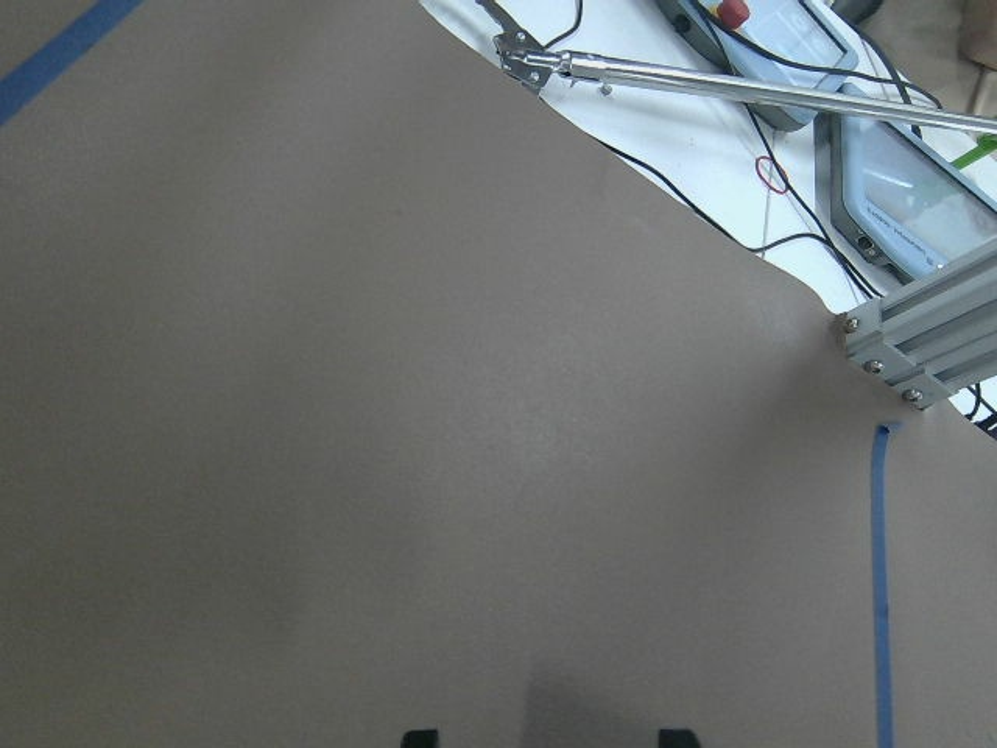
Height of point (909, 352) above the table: 3.0 cm
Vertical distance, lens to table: 21.4 cm
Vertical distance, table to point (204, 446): 0.0 cm
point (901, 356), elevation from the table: 2.7 cm
